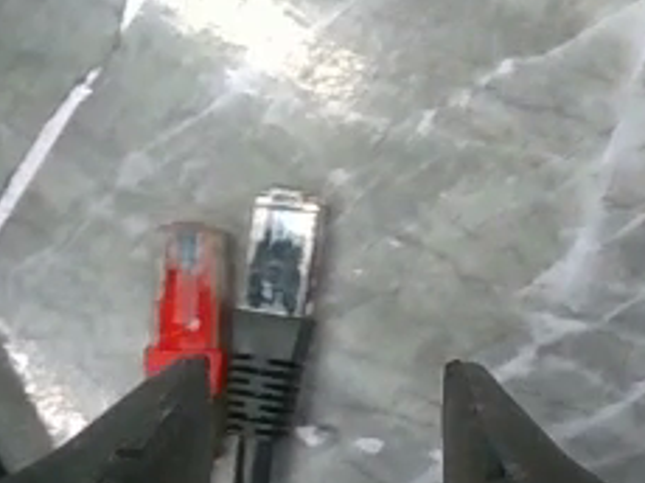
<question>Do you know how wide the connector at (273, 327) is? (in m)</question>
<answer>about 0.012 m</answer>
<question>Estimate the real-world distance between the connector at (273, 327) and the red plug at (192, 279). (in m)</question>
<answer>about 0.016 m</answer>
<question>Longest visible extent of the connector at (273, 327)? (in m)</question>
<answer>about 0.043 m</answer>
